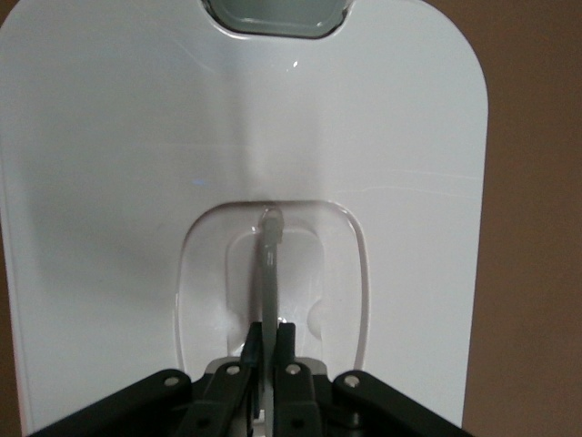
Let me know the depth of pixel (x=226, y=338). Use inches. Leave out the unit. 8.0
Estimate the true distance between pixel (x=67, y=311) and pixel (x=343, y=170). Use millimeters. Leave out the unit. 170
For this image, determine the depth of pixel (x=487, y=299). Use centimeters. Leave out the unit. 35.4
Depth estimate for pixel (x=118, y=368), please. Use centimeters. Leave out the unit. 19.7
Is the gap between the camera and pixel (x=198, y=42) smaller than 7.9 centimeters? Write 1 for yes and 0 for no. 0
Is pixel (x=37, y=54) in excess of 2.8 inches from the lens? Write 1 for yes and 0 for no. 1
